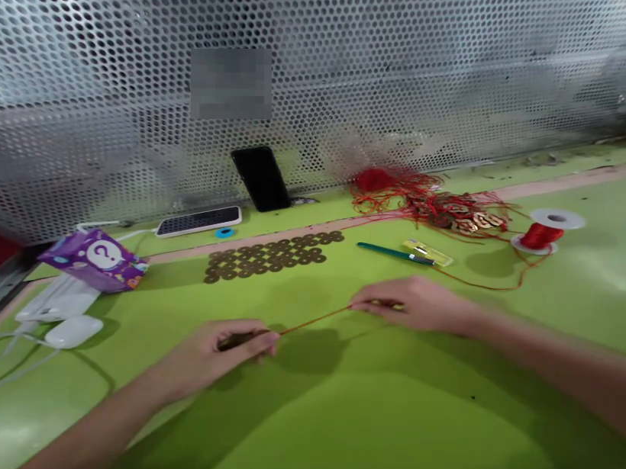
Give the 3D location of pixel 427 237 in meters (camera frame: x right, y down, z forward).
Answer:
(0.191, 0.008, 0.381)

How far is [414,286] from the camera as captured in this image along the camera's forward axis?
0.202 m

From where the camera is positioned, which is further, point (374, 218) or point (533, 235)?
point (374, 218)

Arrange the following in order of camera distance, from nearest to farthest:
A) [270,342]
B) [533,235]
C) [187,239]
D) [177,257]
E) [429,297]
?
[429,297]
[270,342]
[533,235]
[177,257]
[187,239]

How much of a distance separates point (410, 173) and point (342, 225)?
0.323 metres

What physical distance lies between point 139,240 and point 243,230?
0.713 feet

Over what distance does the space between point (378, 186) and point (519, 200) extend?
0.954 feet

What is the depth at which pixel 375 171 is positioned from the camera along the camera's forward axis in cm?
60.4

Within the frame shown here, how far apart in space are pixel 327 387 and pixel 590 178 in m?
0.757

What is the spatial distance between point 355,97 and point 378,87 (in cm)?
8.8

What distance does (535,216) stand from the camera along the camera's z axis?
305mm

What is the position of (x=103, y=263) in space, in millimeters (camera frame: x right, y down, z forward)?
(-291, 56, 368)

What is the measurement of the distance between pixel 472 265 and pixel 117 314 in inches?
19.91

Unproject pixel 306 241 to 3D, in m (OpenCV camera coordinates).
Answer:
(-0.010, 0.017, 0.430)

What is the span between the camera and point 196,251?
45.8cm

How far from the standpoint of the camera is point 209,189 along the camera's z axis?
1.936 ft

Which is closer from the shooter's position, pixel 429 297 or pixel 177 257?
pixel 429 297

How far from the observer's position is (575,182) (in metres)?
0.479

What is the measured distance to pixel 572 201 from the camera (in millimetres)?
422

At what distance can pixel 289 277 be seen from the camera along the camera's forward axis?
35.7cm

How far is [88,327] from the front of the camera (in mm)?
325

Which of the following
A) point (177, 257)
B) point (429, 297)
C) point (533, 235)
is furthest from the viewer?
point (177, 257)

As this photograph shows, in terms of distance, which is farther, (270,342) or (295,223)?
(295,223)
